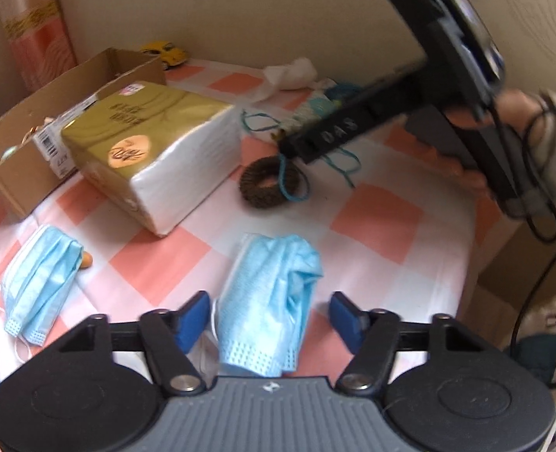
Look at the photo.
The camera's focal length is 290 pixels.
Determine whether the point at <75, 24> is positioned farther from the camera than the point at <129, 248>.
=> Yes.
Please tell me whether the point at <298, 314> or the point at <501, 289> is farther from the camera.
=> point at <501, 289>
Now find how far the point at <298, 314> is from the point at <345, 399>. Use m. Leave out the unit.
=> 0.072
